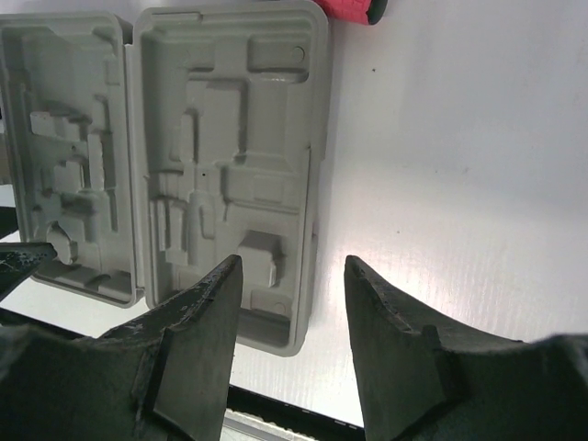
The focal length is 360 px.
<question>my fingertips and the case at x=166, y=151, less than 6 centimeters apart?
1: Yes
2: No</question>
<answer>2</answer>
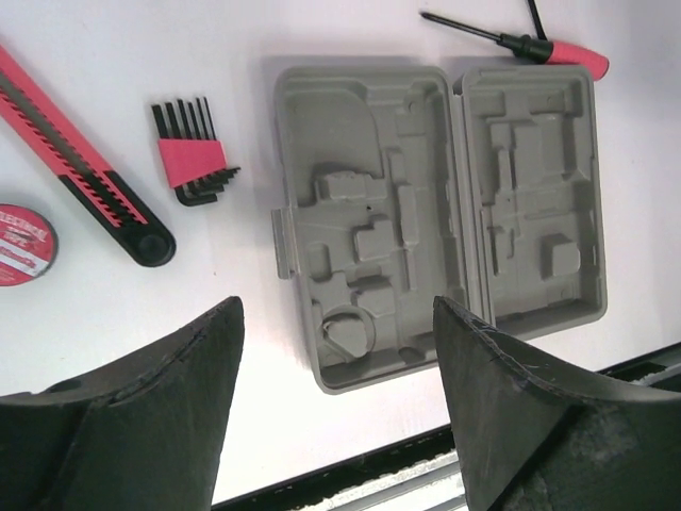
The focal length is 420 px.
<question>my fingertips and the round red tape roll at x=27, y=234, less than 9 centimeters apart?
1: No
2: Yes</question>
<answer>1</answer>
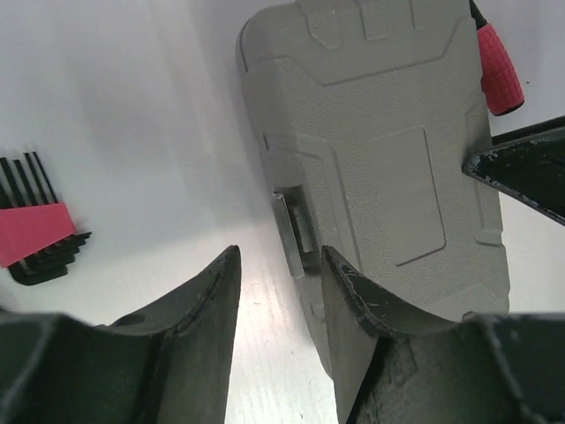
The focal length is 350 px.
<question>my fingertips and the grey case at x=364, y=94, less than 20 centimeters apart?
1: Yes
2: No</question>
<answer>1</answer>
